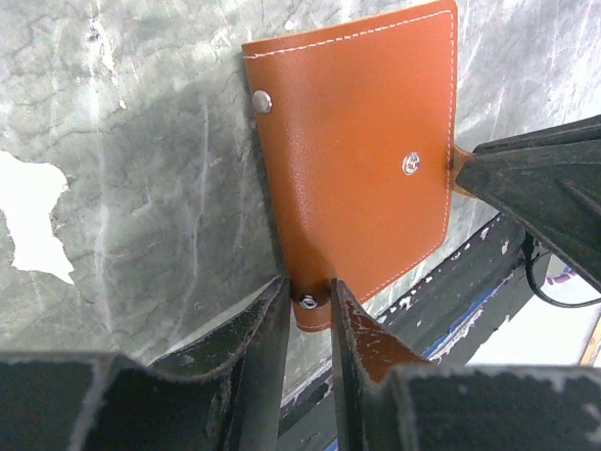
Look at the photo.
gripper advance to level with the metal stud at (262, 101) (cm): 2.5
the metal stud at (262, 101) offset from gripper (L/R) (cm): 2.0 left
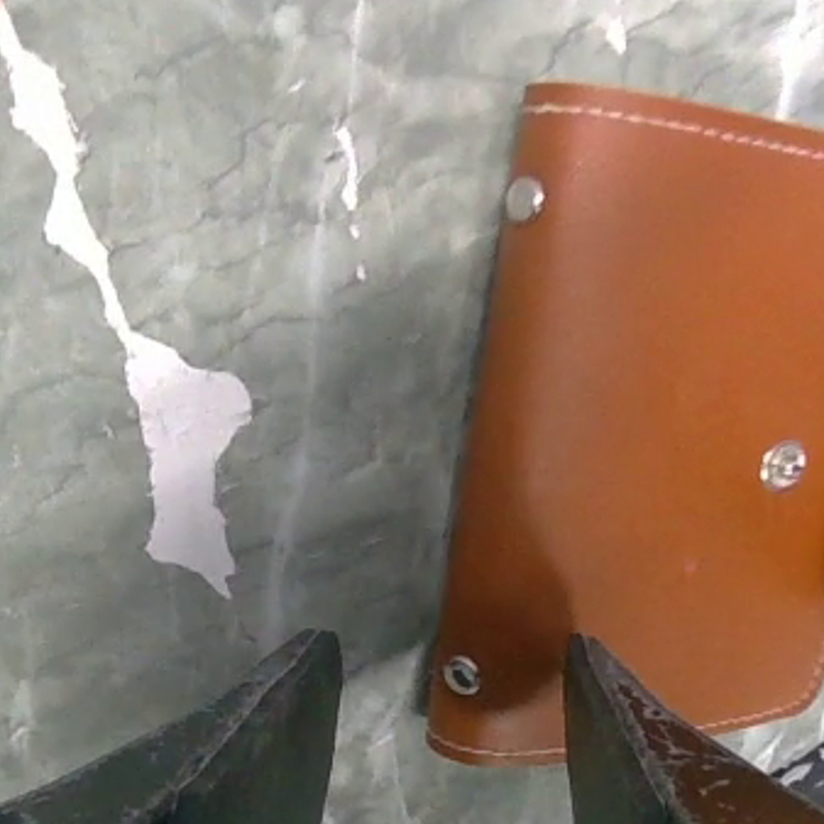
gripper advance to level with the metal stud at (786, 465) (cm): 3.3
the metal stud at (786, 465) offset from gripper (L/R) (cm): 4.9 right
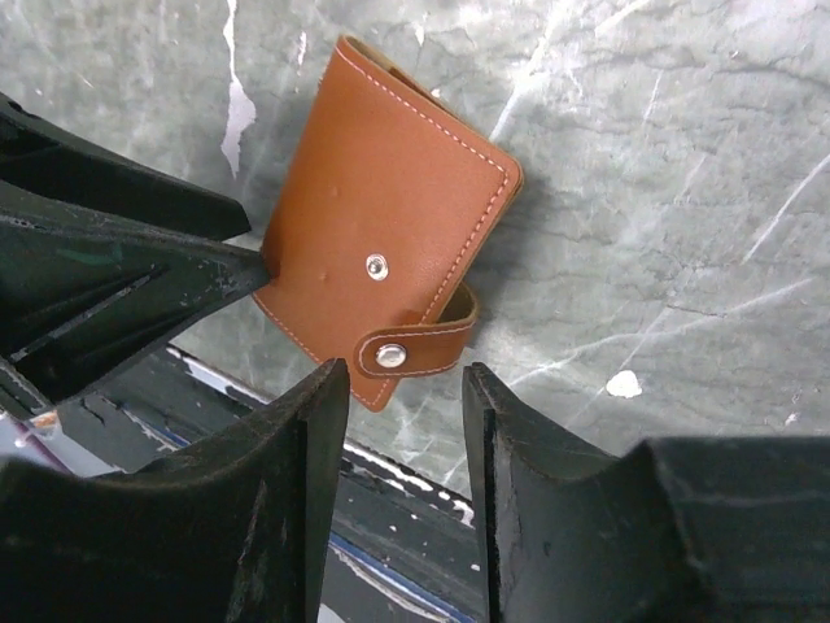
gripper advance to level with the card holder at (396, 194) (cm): 4.1
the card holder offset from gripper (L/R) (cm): 0.6 left
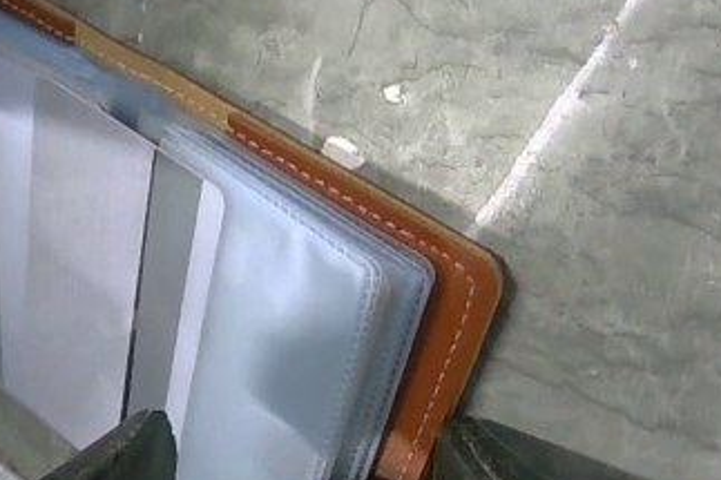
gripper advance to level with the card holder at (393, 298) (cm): 0.9
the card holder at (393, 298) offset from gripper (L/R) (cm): 1.2 right
